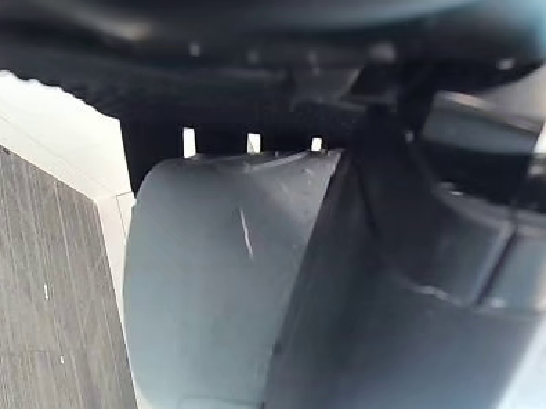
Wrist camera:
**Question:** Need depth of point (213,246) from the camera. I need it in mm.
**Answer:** Roughly 96mm.

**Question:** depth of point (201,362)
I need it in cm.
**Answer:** Estimated at 9.3cm.

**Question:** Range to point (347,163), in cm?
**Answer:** 6.2cm or so.

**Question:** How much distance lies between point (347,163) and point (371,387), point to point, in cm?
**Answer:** approx 3.4cm

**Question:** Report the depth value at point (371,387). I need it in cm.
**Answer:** Its depth is about 6.0cm.

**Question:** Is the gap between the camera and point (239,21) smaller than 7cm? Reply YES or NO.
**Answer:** YES

